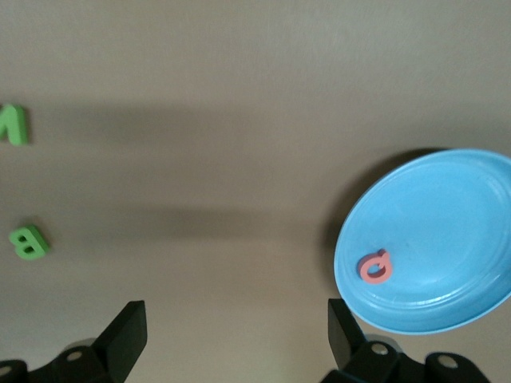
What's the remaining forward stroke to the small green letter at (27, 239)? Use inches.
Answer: 4.8 in
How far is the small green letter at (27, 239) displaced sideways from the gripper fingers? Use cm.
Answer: Left 20.0 cm
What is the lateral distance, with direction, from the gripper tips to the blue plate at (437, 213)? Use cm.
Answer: Right 18.5 cm
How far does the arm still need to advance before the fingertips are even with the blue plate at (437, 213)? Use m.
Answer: 0.133 m
